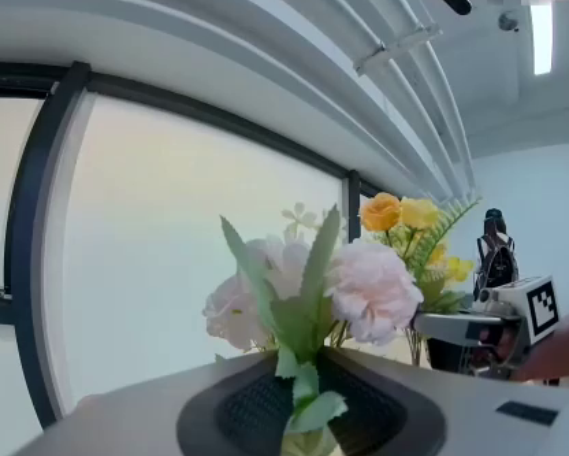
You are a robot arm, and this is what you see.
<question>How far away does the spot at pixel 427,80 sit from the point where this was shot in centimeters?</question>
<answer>The spot at pixel 427,80 sits about 77.6 cm away.</answer>
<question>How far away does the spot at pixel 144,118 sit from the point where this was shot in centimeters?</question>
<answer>The spot at pixel 144,118 sits about 72.3 cm away.</answer>
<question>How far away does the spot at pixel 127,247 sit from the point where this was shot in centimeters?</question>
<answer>The spot at pixel 127,247 sits about 67.2 cm away.</answer>
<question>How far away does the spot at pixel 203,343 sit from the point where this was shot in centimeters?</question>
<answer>The spot at pixel 203,343 sits about 78.9 cm away.</answer>
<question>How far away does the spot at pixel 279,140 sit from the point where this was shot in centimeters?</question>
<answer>The spot at pixel 279,140 sits about 106.4 cm away.</answer>
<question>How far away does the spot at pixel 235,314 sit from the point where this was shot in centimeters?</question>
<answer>The spot at pixel 235,314 sits about 10.4 cm away.</answer>
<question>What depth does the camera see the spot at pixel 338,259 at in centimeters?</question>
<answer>Maybe 10.1 cm.</answer>
